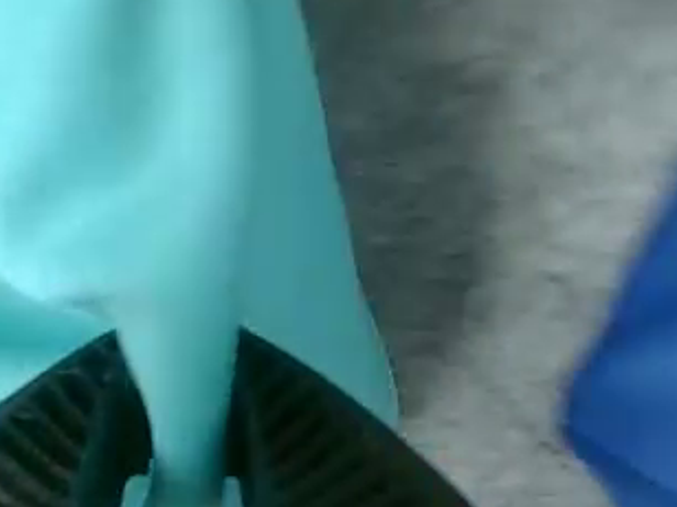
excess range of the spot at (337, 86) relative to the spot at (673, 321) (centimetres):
3.2
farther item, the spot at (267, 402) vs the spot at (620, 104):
spot at (620, 104)
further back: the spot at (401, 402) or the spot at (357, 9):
spot at (401, 402)
